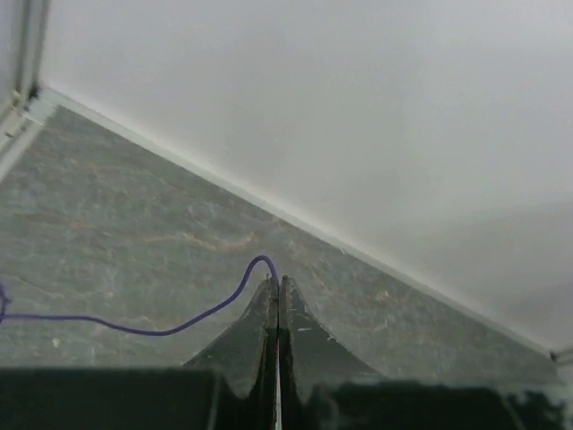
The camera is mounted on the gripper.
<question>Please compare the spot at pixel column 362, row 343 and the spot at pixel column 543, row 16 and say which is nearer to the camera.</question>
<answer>spot at pixel column 543, row 16</answer>
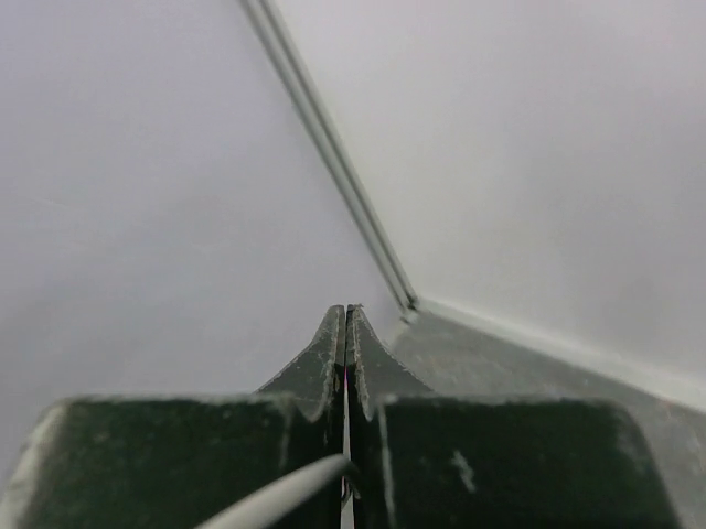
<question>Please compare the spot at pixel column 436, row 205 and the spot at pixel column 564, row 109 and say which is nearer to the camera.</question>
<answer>spot at pixel column 564, row 109</answer>
